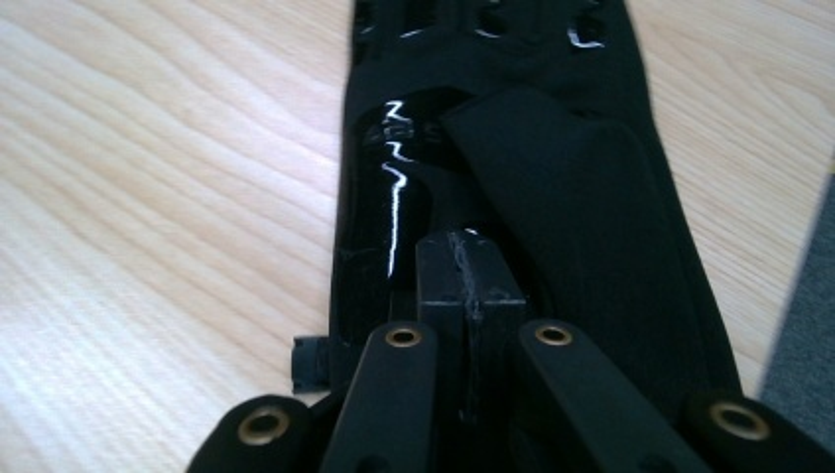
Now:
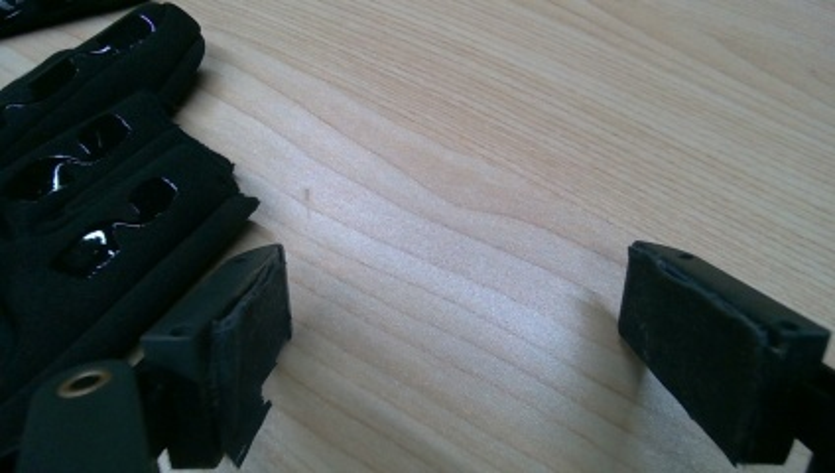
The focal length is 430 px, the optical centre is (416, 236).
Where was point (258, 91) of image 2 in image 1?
[155, 21]
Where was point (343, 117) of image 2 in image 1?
[229, 48]
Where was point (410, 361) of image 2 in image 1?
[255, 249]
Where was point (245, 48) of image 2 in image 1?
out of view
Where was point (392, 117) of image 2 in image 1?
[274, 49]
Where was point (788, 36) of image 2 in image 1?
out of view
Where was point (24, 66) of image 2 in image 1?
out of view
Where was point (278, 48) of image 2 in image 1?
out of view
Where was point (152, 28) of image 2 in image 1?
out of view
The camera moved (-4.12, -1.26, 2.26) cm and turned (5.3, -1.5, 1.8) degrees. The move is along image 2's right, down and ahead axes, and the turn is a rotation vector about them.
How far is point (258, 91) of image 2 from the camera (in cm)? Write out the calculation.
Match in image 1: (155, 21)
Lens distortion: small
With the camera's turn undone = (155, 21) rotated by (-5.3, 1.5, -1.8) degrees = (174, 79)
Shift in x = 174 − 258 = -84 px
Pixels from centre = 174 − 416 = -242 px
Depth = (focal length × move right − pixels from centre × move ahead) ÷ shift = (430 × (-4.12) − (-242) × 2.26) ÷ (-84) = (-1771.6 − (-546.92)) ÷ (-84) = -1224.68 ÷ (-84) = 14.6 cm
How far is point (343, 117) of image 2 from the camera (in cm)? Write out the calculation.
Match in image 1: (229, 48)
Lens distortion: small
With the camera's turn undone = (229, 48) rotated by (-5.3, 1.5, -1.8) degrees = (243, 101)
Shift in x = 243 − 343 = -100 px
Pixels from centre = 243 − 416 = -173 px
Depth = (focal length × move right − pixels from centre × move ahead) ÷ shift = (430 × (-4.12) − (-173) × 2.26) ÷ (-100) = (-1771.6 − (-390.98)) ÷ (-100) = -1380.62 ÷ (-100) = 13.8 cm
